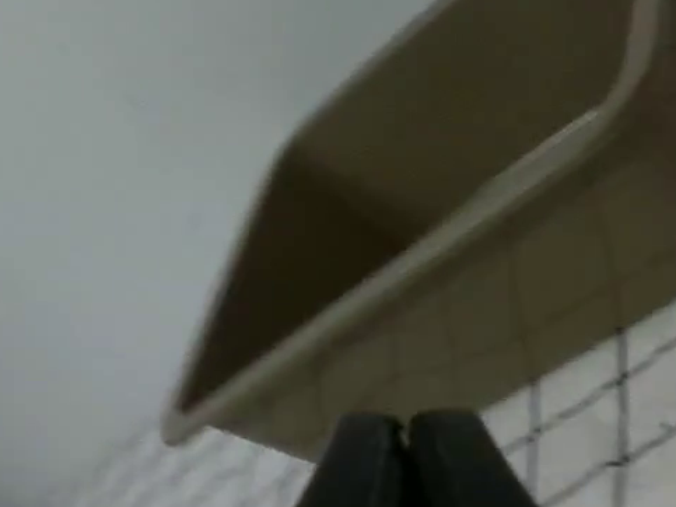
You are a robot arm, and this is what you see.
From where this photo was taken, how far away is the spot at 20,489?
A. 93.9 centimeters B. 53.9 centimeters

A.

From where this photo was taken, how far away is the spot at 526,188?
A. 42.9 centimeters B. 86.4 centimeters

A.

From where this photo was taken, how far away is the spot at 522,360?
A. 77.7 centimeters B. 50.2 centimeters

B.

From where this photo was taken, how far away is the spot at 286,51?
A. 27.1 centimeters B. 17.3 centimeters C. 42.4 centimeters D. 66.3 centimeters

D.

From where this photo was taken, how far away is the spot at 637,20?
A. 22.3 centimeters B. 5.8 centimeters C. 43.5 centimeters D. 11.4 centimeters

C.

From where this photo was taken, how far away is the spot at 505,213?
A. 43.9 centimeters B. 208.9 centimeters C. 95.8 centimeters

A.

